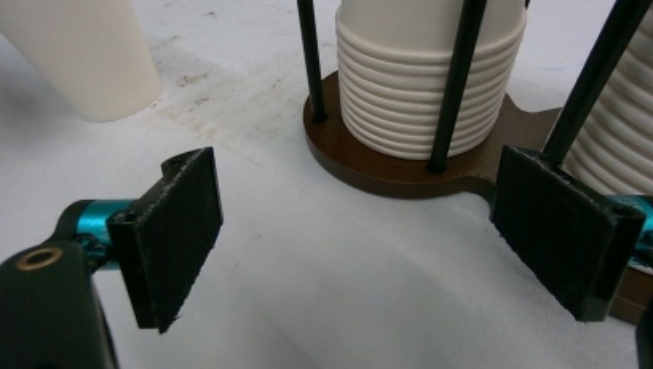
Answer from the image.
For this image, is the holder near x=390, y=174 less than 0.06m away from the camera? (Y/N) Answer: N.
Measure the straight-line distance from the spot at pixel x=174, y=119 to the holder near x=390, y=174. (in m) Answer: Between the spot at pixel x=174, y=119 and the holder near x=390, y=174, the distance is 0.14m.
What distance is the spot at pixel x=174, y=119 from the camera at? (in m) Answer: From the look of it, the spot at pixel x=174, y=119 is 0.21m from the camera.
Determine whether the spot at pixel x=350, y=277 is positioned at a distance of less than 0.3m from the camera. (Y/N) Answer: Y.
